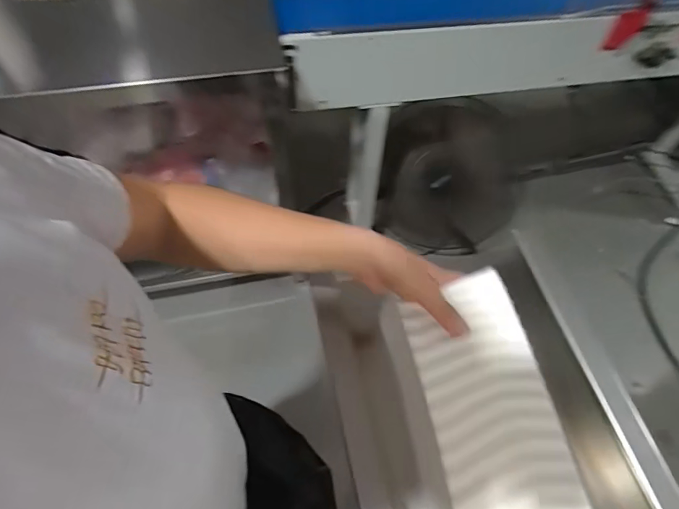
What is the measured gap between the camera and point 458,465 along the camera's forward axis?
0.359 meters

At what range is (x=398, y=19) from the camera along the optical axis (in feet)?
2.915

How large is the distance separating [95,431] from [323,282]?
1.095ft

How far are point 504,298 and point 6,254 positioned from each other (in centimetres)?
40.1

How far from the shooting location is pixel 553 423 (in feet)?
1.223

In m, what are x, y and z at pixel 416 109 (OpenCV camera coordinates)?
(0.247, -0.465, 1.363)

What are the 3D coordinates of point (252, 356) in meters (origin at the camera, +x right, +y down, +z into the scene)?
(-0.282, 0.330, 1.400)

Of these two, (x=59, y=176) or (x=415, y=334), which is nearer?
(x=59, y=176)

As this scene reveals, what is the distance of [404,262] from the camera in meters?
0.406

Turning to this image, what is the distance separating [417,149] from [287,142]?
447 millimetres

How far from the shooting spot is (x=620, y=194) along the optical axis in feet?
5.746

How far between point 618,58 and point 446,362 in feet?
3.423

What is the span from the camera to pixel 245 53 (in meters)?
1.058

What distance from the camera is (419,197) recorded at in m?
1.530

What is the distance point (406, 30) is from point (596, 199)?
4.294 feet

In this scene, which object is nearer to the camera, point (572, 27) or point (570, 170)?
point (572, 27)

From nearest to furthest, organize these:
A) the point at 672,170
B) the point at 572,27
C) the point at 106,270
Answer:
1. the point at 106,270
2. the point at 572,27
3. the point at 672,170

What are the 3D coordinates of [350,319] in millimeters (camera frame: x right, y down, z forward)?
(15, 84, 556)

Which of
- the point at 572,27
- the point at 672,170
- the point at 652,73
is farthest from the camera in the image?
the point at 672,170

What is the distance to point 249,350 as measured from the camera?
1.408m

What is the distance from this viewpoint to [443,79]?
40.14 inches

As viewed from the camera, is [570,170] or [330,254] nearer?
[330,254]

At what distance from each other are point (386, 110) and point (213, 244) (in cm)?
96.8
